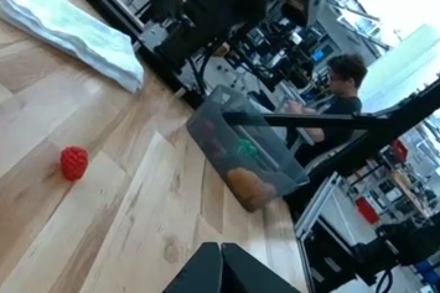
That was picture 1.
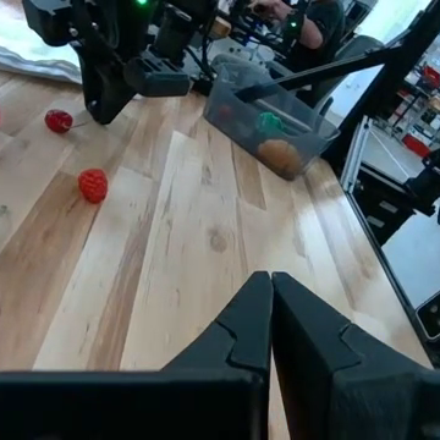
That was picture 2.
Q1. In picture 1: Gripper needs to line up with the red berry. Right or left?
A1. left

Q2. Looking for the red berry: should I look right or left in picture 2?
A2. left

